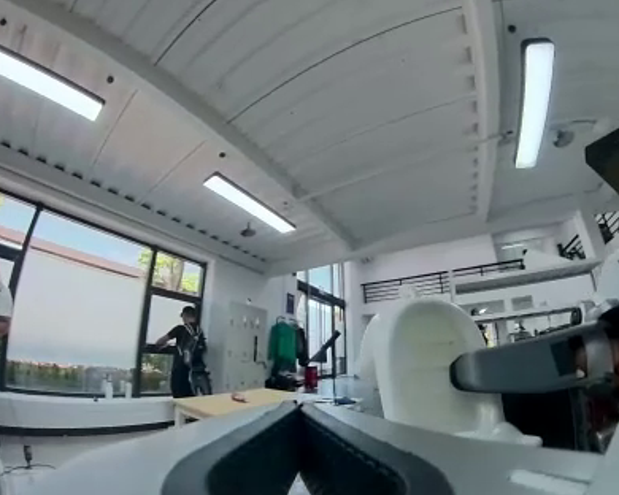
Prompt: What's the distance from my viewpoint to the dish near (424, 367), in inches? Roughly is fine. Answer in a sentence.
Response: The estimated depth of the dish near (424, 367) from the camera is 6 in.

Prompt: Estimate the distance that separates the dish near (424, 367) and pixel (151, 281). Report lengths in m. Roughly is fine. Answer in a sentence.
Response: The direct distance between the dish near (424, 367) and pixel (151, 281) works out to 3.74 m.

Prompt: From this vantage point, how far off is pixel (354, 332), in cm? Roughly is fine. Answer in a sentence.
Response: Pixel (354, 332) has a depth from the camera of 597 cm.

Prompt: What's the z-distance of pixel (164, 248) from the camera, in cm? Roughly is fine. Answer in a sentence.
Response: Seen from the camera, pixel (164, 248) lies at a depth of 331 cm.

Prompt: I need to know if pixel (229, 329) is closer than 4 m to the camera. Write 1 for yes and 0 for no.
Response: 1

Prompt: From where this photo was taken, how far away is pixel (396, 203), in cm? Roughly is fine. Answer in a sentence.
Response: The estimated depth of pixel (396, 203) from the camera is 297 cm.

